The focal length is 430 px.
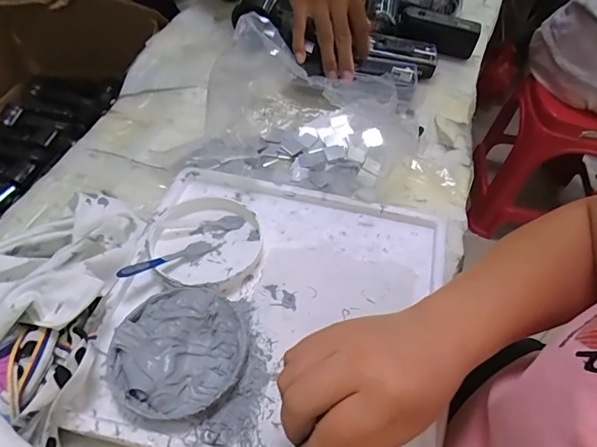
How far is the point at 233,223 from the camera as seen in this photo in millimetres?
417

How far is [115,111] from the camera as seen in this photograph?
1.814 feet

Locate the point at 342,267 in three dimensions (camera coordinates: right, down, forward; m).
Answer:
(0.040, 0.041, 0.393)

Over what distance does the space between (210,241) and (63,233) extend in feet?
0.410

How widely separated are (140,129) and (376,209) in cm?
30.0

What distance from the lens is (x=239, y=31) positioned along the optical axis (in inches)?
19.16

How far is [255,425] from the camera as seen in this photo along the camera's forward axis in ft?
1.015

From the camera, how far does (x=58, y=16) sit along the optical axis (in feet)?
2.963

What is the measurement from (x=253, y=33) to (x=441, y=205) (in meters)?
0.285

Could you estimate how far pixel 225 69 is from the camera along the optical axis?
47.3cm

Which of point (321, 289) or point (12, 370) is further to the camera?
point (321, 289)

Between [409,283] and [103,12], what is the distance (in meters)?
0.837

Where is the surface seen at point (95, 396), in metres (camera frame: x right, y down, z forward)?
(-0.147, 0.126, 0.325)

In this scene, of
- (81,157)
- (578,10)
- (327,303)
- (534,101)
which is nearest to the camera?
(327,303)

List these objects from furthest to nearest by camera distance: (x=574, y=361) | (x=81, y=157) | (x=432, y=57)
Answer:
(x=432, y=57) → (x=81, y=157) → (x=574, y=361)

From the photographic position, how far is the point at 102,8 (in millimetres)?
874

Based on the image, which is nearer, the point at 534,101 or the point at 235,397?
the point at 235,397

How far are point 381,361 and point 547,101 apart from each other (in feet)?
3.252

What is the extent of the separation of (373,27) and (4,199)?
75.0 cm

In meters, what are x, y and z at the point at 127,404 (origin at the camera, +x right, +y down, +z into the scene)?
(-0.117, 0.126, 0.307)

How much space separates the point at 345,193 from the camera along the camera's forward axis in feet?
1.473

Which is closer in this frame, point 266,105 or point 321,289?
point 321,289

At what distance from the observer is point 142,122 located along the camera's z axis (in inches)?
21.06
